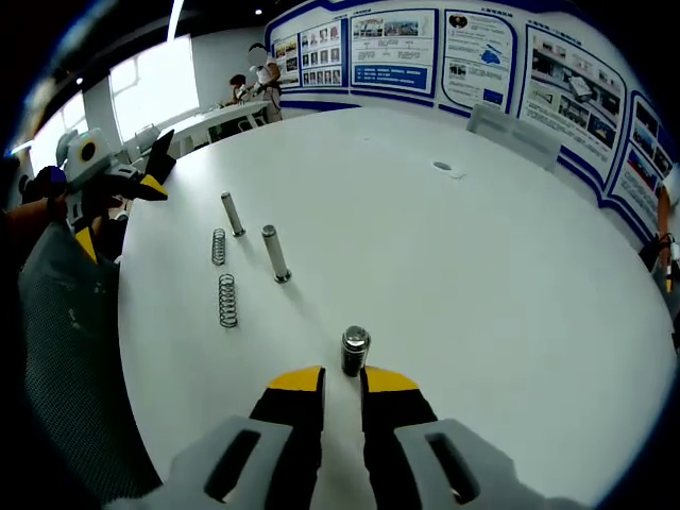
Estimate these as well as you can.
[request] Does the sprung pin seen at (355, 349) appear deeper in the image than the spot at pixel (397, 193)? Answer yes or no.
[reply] No
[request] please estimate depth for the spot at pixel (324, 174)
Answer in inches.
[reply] It's 14.1 in away.
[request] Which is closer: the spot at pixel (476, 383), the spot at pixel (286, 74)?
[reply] The spot at pixel (476, 383), I think.
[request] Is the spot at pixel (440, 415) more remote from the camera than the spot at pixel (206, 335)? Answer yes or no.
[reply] No
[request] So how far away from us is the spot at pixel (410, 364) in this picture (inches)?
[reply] Around 5.8 in.
